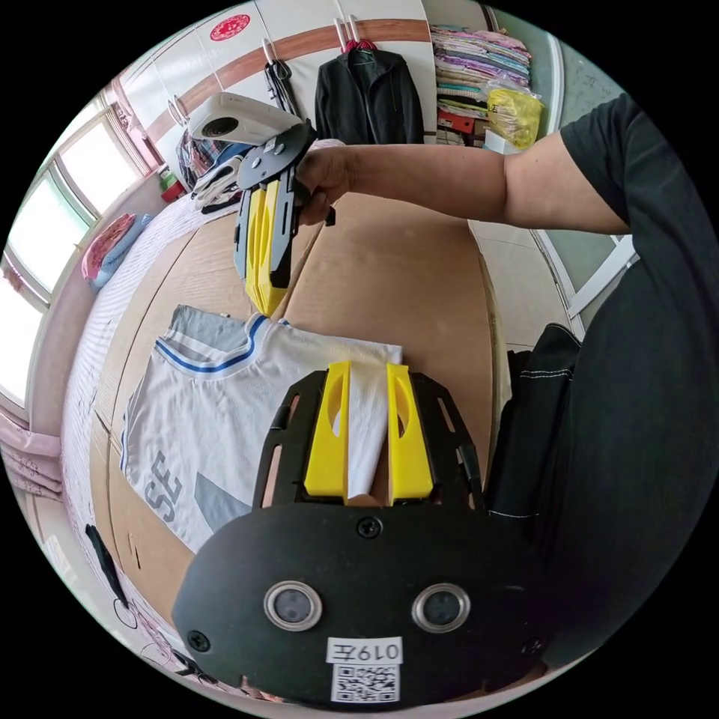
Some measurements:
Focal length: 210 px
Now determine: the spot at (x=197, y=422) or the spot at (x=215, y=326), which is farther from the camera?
spot at (x=215, y=326)

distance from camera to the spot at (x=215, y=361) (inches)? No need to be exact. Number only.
12

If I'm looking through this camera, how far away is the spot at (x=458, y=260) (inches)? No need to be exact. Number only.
13

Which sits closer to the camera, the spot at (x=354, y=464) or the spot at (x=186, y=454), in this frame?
spot at (x=354, y=464)

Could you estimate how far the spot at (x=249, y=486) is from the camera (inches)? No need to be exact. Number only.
10

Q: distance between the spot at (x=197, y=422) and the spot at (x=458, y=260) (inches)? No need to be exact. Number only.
22

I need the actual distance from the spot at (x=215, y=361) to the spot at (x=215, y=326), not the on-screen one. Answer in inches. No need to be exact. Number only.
4

